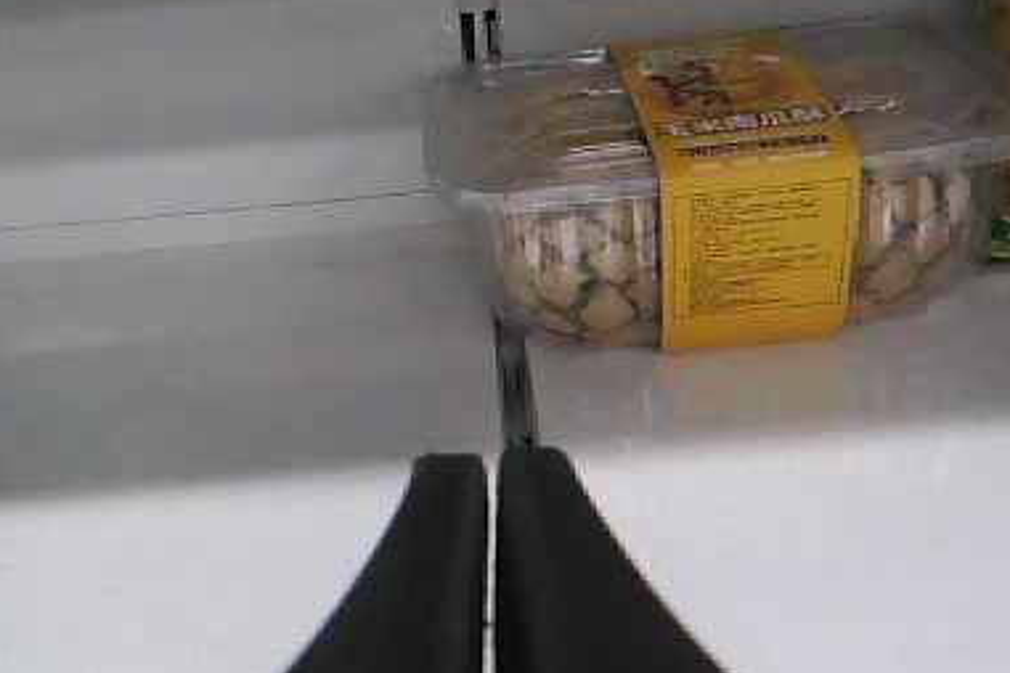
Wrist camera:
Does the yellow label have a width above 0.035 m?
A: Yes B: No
A
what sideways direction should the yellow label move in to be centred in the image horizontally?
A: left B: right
A
